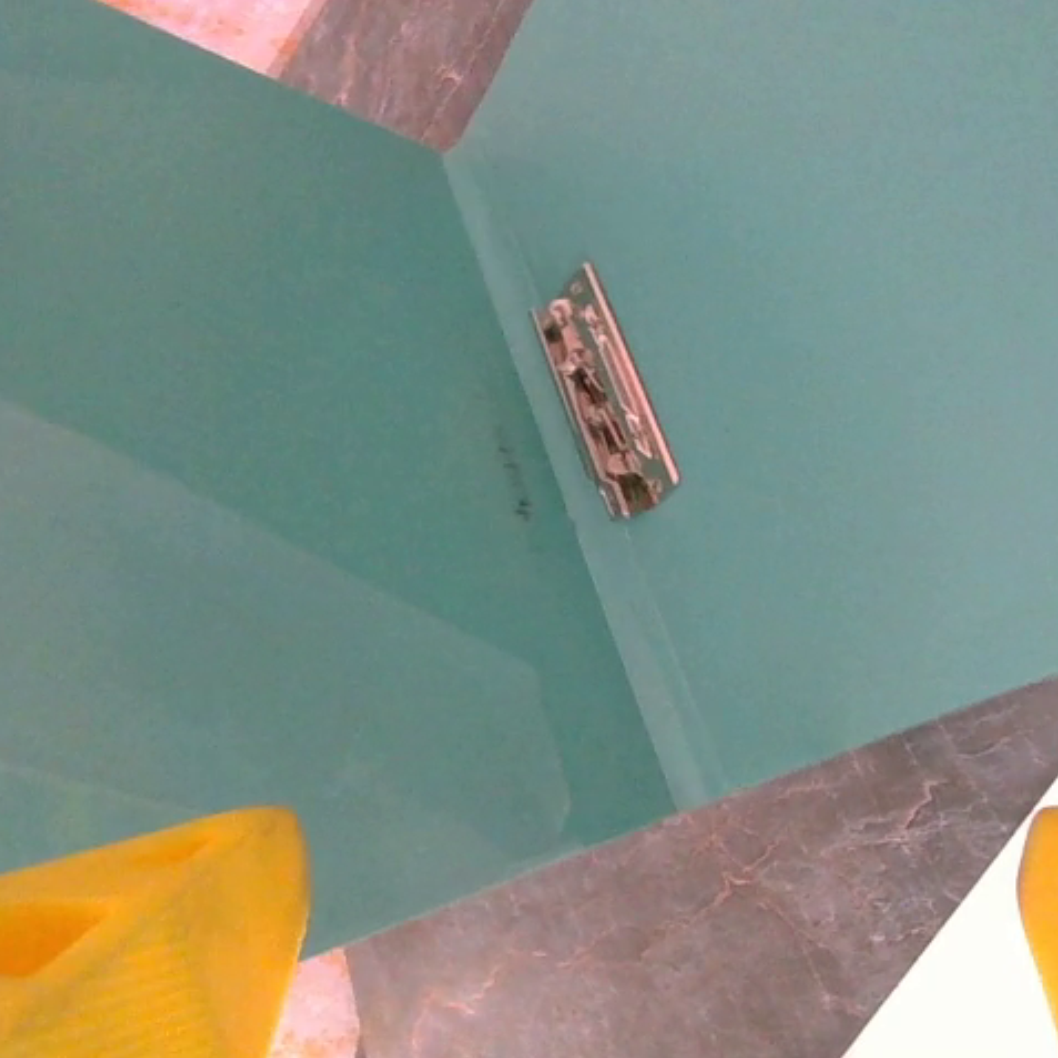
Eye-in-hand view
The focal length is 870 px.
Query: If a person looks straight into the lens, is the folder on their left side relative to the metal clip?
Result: yes
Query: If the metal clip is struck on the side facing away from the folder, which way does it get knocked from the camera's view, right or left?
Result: right
